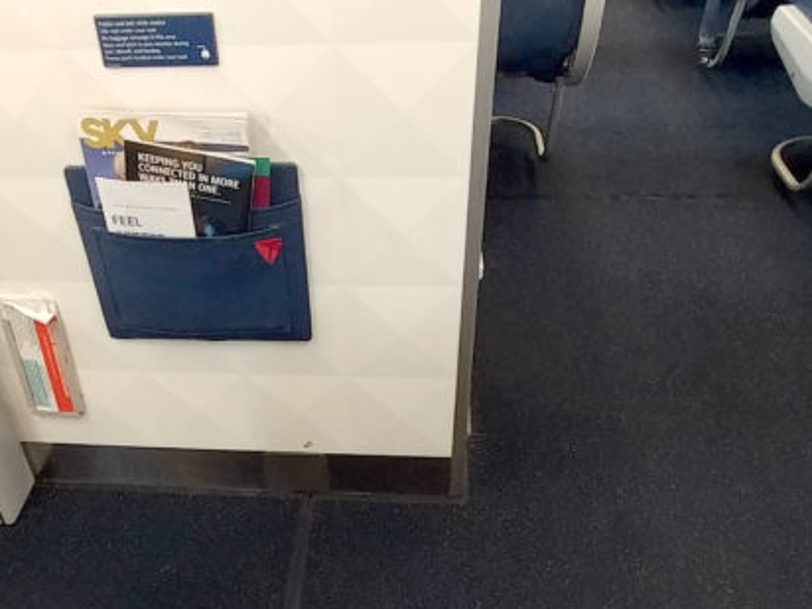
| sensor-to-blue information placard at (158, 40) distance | 107.9 centimeters. |
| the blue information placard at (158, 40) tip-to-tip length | 12.8 centimeters. |
